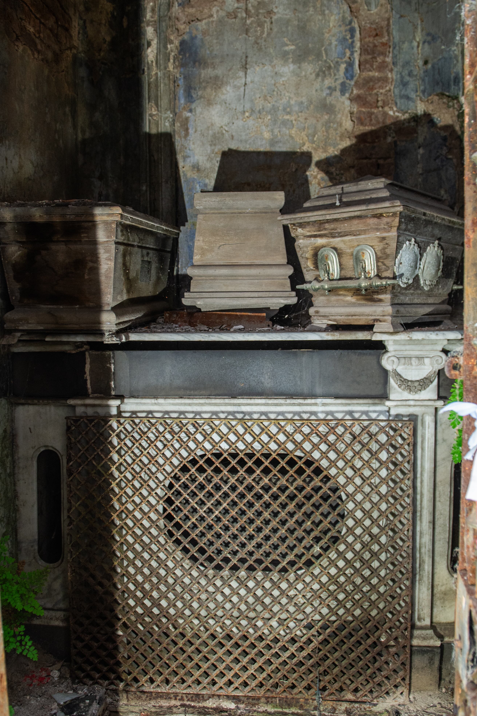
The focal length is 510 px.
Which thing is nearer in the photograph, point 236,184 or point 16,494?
point 16,494

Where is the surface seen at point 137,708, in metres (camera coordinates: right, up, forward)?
(-0.61, -2.12, 3.13)

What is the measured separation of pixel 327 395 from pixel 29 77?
2.89m

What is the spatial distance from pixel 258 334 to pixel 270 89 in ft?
7.70

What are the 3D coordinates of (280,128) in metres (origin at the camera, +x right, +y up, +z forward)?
(0.34, 1.88, 4.14)

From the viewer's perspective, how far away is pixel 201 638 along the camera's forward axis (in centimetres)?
311

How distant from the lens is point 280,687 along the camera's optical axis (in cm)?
309

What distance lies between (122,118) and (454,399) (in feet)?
11.3

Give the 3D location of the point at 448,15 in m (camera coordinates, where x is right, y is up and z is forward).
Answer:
(1.58, 2.57, 3.77)

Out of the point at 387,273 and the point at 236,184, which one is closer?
the point at 387,273

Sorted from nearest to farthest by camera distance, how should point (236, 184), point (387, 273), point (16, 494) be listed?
point (387, 273) < point (16, 494) < point (236, 184)

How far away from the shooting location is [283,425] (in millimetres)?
2987

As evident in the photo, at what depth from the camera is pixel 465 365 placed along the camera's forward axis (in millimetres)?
1724

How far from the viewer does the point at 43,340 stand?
309 centimetres

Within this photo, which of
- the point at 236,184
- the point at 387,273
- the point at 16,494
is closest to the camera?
the point at 387,273

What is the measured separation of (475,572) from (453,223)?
2.08 metres

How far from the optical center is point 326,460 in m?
3.01

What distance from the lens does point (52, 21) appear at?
370 centimetres

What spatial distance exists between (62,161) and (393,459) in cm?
324

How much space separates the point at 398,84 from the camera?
157 inches

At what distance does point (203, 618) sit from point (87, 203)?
2.52 metres

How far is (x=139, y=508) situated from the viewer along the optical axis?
312 centimetres

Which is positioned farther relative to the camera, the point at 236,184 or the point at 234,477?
the point at 236,184
